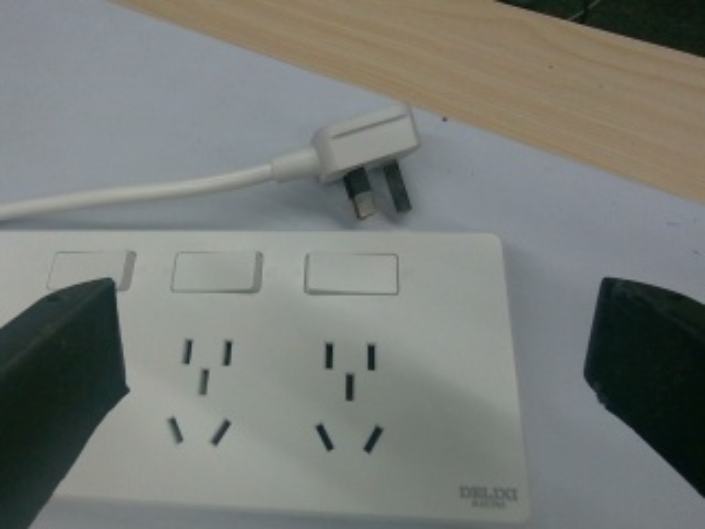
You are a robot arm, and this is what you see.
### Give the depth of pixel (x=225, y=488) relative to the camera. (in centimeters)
13.1 cm.

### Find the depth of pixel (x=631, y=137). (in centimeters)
Around 23.0 cm.

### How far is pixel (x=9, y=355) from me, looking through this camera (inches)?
2.3 in, roughly.

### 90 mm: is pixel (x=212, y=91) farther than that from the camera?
yes

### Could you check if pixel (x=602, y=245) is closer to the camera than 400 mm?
yes

